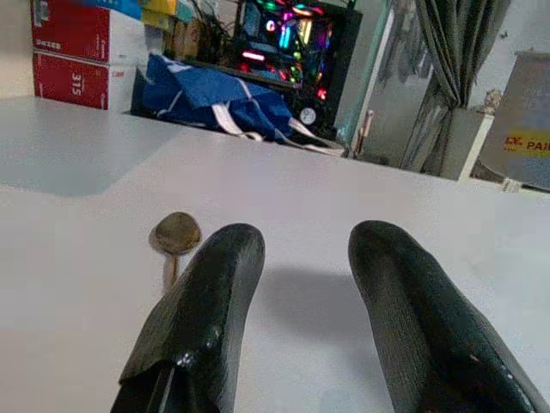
Estimate the red box at pixel (87, 83)'s real width, not how big it looks in the image. I need it in millimetres. Format: JSON
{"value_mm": 83}

what depth is the red box at pixel (87, 83) at
I need it in millimetres. Format: JSON
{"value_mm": 694}

